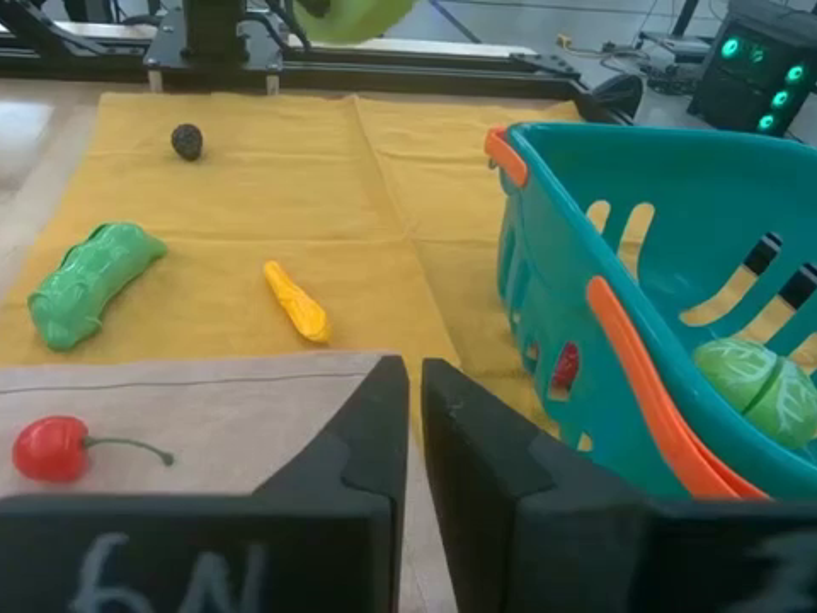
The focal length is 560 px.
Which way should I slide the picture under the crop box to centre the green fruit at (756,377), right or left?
Left.
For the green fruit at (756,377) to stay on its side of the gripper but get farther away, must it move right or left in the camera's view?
Right.
